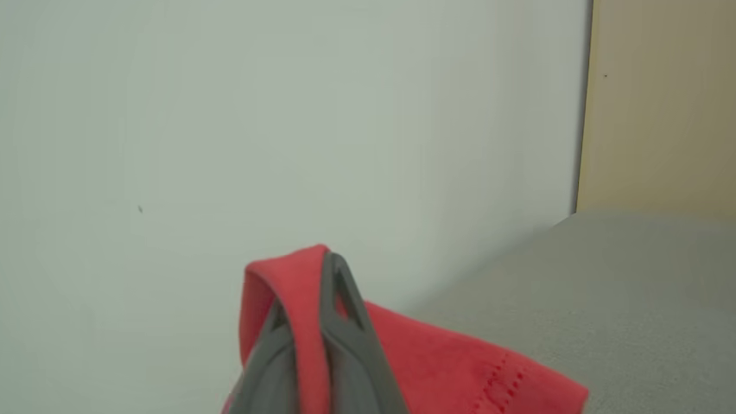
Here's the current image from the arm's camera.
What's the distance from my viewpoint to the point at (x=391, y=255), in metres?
0.842
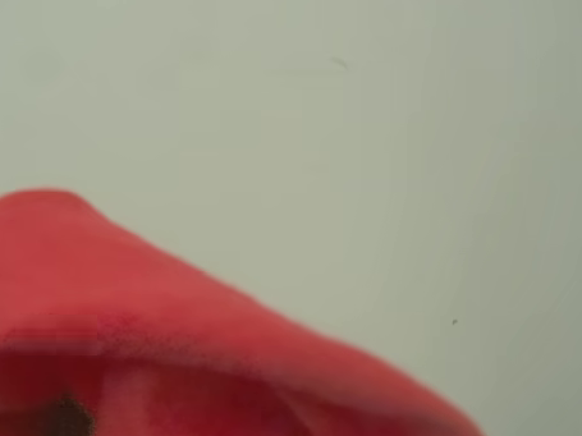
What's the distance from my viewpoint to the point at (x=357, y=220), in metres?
0.722
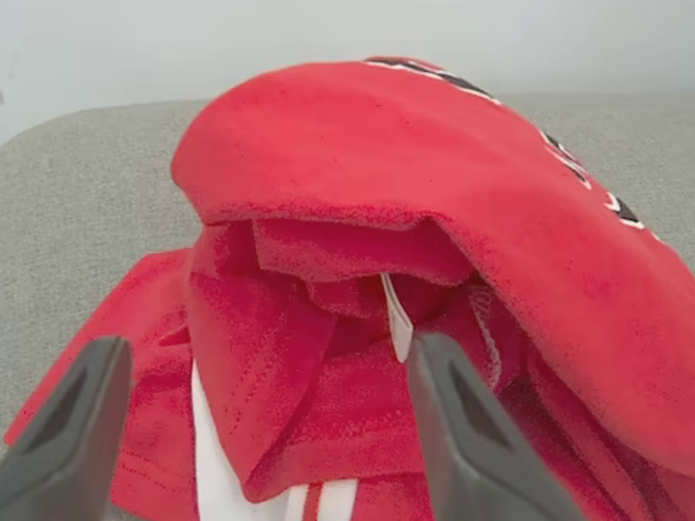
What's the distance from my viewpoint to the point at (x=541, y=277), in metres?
0.130
